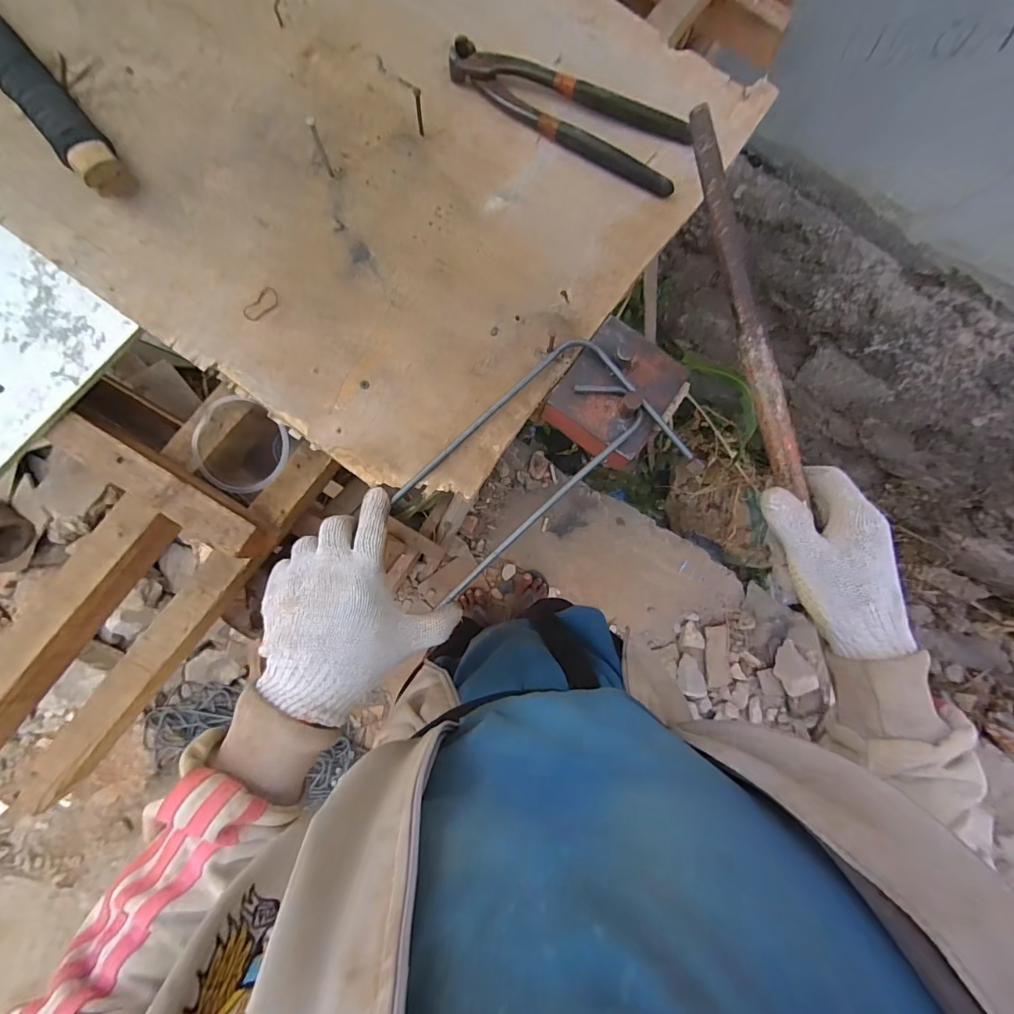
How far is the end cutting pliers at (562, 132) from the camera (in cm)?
40.9
